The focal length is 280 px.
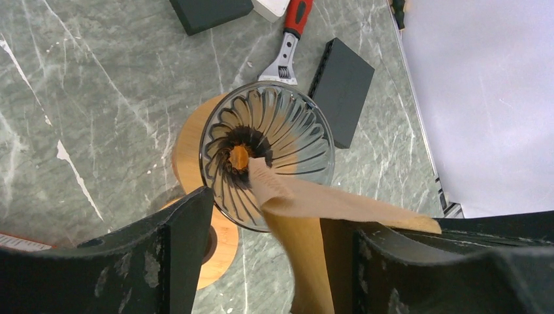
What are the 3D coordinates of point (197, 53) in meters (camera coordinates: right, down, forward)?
(-0.107, -0.143, 0.383)

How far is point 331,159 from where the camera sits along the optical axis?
0.230 metres

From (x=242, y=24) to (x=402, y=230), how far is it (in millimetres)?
383

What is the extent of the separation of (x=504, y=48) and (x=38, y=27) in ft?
2.236

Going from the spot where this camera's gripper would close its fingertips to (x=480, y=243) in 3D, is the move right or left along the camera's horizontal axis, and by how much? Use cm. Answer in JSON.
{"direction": "right", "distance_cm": 8.9}

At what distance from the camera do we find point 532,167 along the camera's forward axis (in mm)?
526

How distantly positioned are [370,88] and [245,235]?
35.8cm

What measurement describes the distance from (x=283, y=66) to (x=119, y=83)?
227 mm

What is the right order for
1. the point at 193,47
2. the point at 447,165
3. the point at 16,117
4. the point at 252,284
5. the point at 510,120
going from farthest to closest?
the point at 447,165 > the point at 510,120 > the point at 252,284 > the point at 193,47 > the point at 16,117

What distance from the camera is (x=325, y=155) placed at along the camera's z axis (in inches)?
9.12

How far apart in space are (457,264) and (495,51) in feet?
2.035

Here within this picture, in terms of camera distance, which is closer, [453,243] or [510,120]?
[453,243]

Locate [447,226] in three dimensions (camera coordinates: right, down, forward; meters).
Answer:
(0.077, 0.030, 0.125)

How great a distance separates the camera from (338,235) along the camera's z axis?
0.324ft

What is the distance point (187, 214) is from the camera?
105mm

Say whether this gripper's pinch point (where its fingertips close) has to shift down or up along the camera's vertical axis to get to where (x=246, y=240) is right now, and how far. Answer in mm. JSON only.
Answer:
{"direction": "down", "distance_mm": 103}

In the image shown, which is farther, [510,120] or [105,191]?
[510,120]

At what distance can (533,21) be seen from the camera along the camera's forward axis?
1.456 feet

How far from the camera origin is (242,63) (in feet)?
1.359

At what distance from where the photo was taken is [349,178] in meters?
0.513

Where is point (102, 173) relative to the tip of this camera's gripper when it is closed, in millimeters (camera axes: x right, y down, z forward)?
(-198, 0, 180)

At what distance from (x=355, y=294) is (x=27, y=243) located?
343 millimetres

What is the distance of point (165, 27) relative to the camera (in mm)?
363

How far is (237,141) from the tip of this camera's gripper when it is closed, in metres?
0.123

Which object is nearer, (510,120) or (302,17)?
(302,17)

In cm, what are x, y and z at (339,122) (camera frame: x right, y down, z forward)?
(10.5, -6.1, 47.1)

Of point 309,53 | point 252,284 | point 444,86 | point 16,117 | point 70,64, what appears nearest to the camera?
point 16,117
